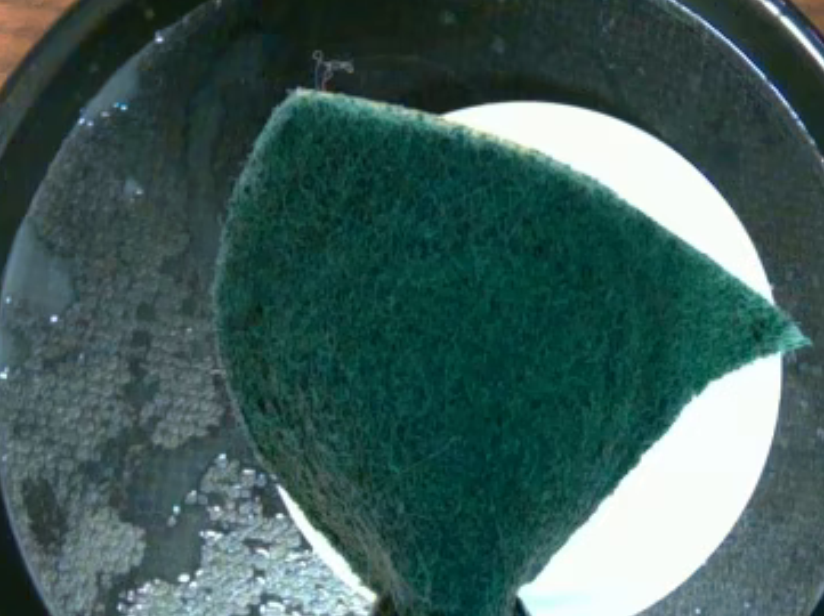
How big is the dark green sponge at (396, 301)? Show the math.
Real size ≈ 5.8 cm
Endpoints: (249, 164), (604, 495)
Apparent size = √((604 − 249)² + (495 − 164)²) = 485 px
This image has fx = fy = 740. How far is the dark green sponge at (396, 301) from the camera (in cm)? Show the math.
Distance from the camera = focal length × real size / apparent size = 740 × 5.8 / 485 = 8.8 cm
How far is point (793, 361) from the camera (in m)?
0.29
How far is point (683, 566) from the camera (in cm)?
27.7
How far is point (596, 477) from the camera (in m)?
0.08
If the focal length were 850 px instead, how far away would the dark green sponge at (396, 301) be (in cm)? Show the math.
Distance from the camera = focal length × real size / apparent size = 850 × 5.8 / 485 = 10.2 cm
